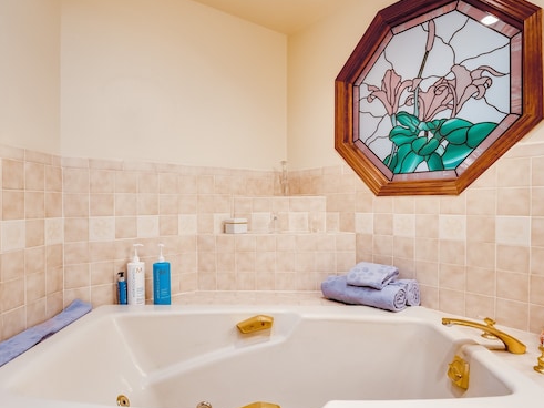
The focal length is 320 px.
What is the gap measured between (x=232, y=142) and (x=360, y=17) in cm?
102

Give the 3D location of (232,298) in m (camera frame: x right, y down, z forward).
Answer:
(-0.21, 0.50, 1.70)

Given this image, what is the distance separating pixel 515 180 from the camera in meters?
1.31

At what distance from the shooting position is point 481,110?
146 cm

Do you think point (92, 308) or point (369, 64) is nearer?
point (92, 308)

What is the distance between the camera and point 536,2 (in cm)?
128

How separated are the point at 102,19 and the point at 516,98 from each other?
190cm

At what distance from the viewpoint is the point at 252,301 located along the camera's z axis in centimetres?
166

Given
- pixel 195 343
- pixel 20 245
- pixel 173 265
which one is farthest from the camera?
pixel 173 265

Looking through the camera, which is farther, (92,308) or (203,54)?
(203,54)

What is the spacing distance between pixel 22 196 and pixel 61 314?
53 centimetres

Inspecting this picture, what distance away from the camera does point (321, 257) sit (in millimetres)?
1862

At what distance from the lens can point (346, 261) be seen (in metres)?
1.85

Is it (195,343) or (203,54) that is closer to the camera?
(195,343)

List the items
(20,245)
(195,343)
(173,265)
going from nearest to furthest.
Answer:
(20,245)
(195,343)
(173,265)

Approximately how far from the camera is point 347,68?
1.95 meters

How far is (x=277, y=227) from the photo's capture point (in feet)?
6.54

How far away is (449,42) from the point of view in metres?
1.57

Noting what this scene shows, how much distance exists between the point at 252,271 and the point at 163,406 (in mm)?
778

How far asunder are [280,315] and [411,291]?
621mm

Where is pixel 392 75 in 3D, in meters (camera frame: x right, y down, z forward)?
(0.64, -0.68, 1.79)

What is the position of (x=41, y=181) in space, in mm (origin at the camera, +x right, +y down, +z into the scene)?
(-993, -96, 1353)

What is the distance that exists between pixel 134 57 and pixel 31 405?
1.59 m
